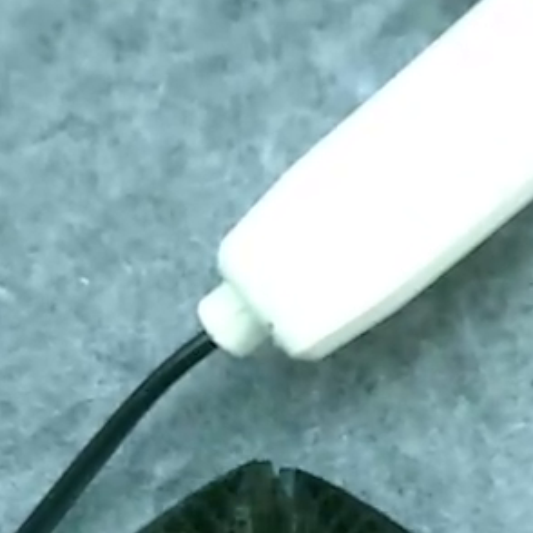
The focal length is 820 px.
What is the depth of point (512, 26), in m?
0.094
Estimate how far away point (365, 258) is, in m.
0.097
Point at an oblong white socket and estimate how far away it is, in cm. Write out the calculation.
Position in the image: (416, 198)
Edge pixels: (343, 124), (457, 260)
Span in the image = √((457 − 343)² + (260 − 124)²) = 177 px
Physical span ≈ 2.1 cm
Distance = focal length × physical span ÷ span in the image = 820 × 2.1 ÷ 177 = 9.7 cm
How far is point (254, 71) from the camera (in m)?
0.119
